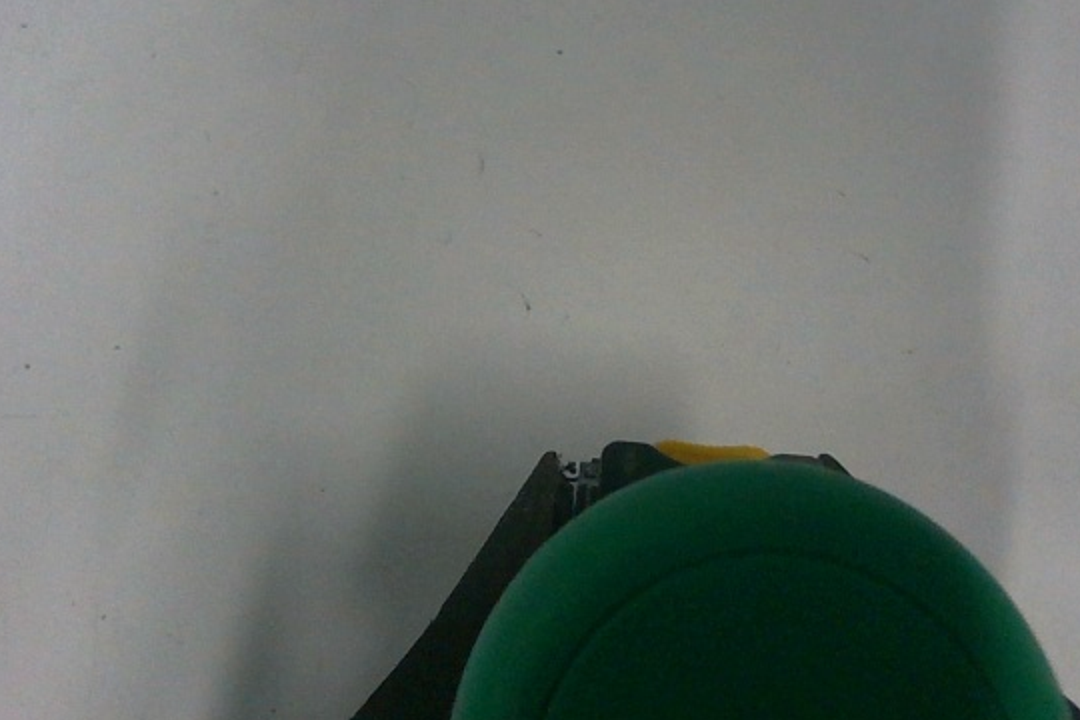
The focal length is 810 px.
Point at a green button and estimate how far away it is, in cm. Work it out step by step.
Position in the image: (759, 623)
Edge pixels: (493, 611), (1019, 611)
Span in the image = 1019 − 493 = 526 px
Physical span ≈ 4.2 cm
Depth = focal length × physical span / span in the image = 810 × 4.2 / 526 = 6.5 cm
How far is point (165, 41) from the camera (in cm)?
13.2
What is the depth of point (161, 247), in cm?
12.5
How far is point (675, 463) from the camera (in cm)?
9.0
